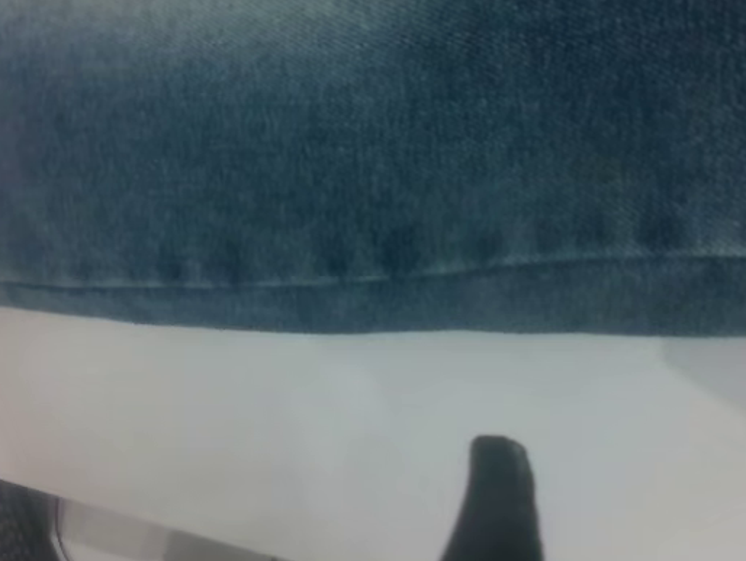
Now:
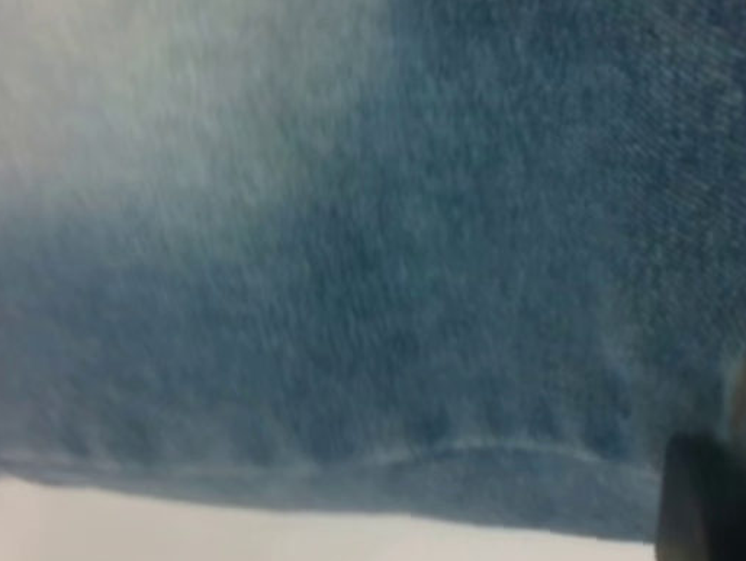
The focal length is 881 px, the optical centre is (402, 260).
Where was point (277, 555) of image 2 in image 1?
[322, 393]
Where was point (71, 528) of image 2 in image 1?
[115, 385]
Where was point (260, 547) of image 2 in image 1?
[307, 385]
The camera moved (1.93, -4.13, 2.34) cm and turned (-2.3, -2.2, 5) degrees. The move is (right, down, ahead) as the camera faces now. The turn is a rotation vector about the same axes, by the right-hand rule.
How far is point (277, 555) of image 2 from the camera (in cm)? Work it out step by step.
Match in image 1: (322, 393)
Lens distortion: small
Without the rotation = (322, 393) rotated by (2.3, 2.2, -5) degrees = (367, 362)
Parallax in y = 362 − 555 = -193 px
Pixels from centre = 362 − 260 = 102 px
Depth = (focal length × move down − pixels from centre × move ahead) ÷ parallax = (881 × (-4.13) − 102 × 2.34) ÷ (-193) = (-3638.53 − 238.68) ÷ (-193) = -3877.21 ÷ (-193) = 20.1 cm
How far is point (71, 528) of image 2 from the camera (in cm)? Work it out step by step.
Match in image 1: (115, 385)
Lens distortion: small
Without the rotation = (115, 385) rotated by (2.3, 2.2, -5) degrees = (164, 371)
Parallax in y = 371 − 528 = -157 px
Pixels from centre = 371 − 260 = 111 px
Depth = (focal length × move down − pixels from centre × move ahead) ÷ parallax = (881 × (-4.13) − 111 × 2.34) ÷ (-157) = (-3638.53 − 259.74) ÷ (-157) = -3898.27 ÷ (-157) = 24.8 cm
